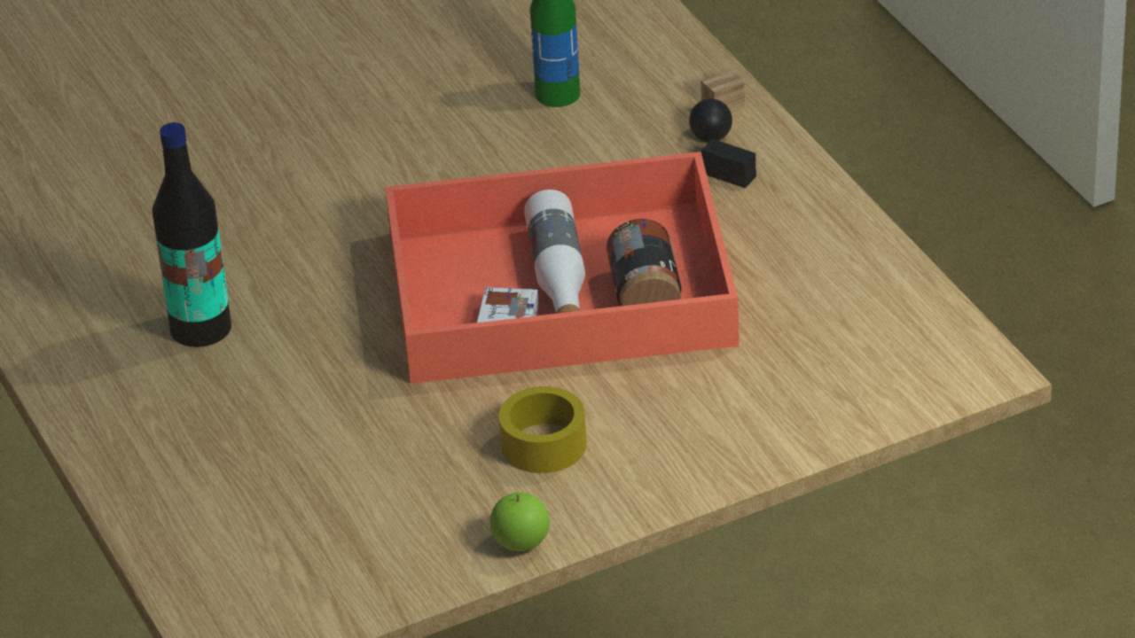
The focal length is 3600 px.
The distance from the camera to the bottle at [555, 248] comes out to 14 ft.
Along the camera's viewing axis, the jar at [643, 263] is 14 ft out.
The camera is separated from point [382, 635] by 13 ft.
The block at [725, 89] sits 15 ft from the camera.
